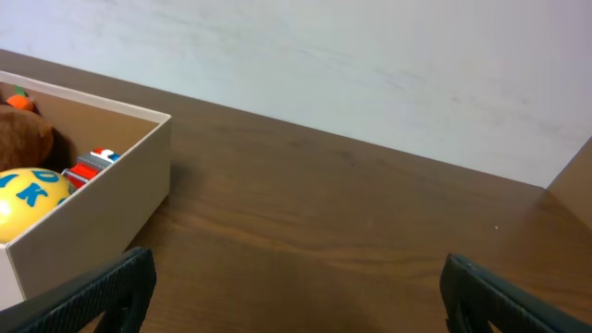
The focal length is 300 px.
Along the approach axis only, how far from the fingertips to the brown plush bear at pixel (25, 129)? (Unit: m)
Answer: 0.181m from the fingertips.
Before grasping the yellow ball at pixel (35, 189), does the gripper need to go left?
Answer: Yes
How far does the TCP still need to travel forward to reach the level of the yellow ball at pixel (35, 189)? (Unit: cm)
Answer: Roughly 9.5cm.
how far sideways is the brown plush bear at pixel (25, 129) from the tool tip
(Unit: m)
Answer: Best guess: 0.240m to the left.
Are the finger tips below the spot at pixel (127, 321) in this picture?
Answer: No.
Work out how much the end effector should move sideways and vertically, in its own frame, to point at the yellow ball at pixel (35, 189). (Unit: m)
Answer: Shift 0.167m to the left and 0.023m down.
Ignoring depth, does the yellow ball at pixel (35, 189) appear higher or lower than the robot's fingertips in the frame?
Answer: In the frame, the yellow ball at pixel (35, 189) appears higher than the robot's fingertips.
